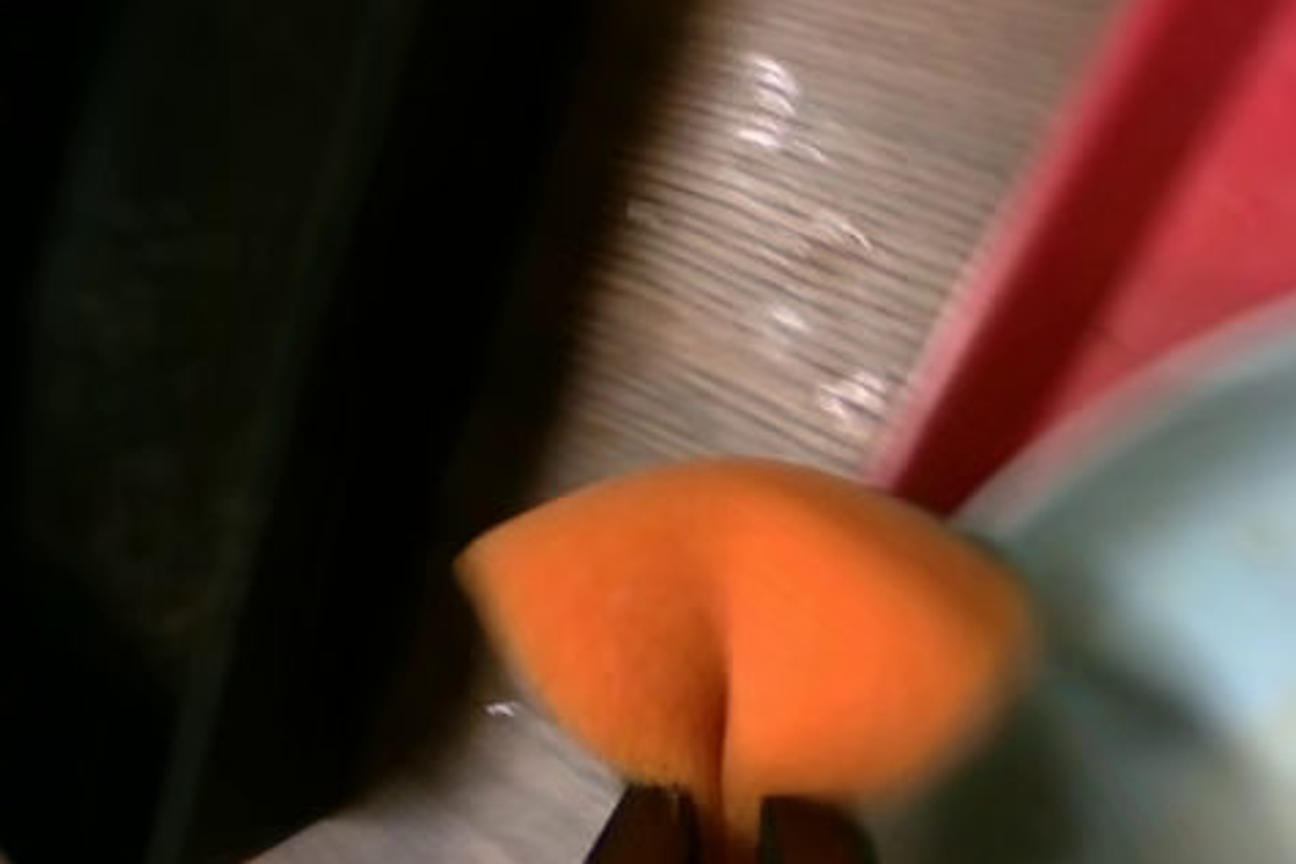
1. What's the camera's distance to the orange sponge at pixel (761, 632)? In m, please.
0.084 meters
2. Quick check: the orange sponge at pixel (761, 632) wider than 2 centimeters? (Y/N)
Y
